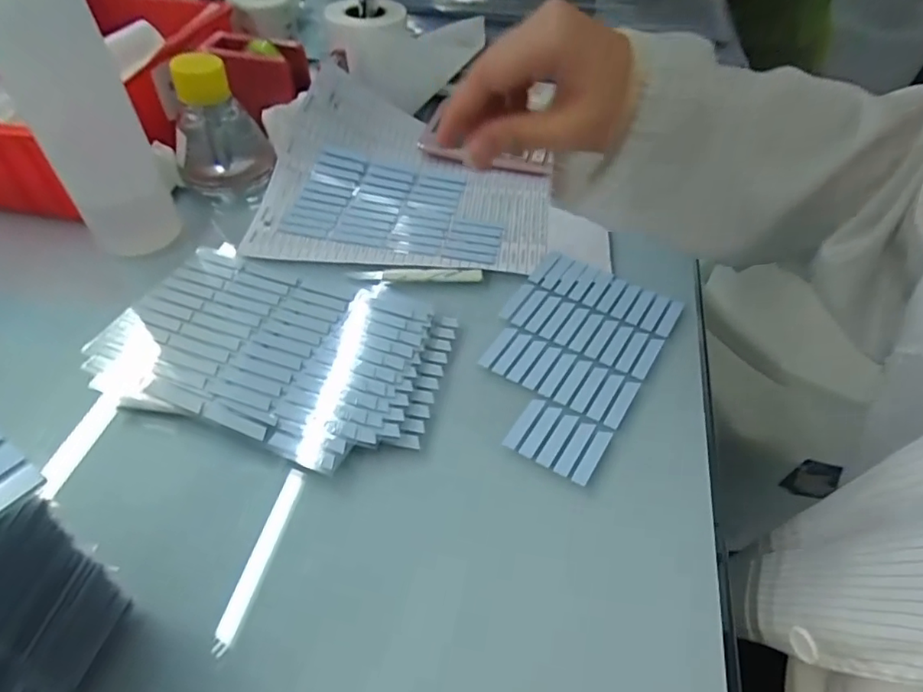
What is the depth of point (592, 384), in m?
0.389
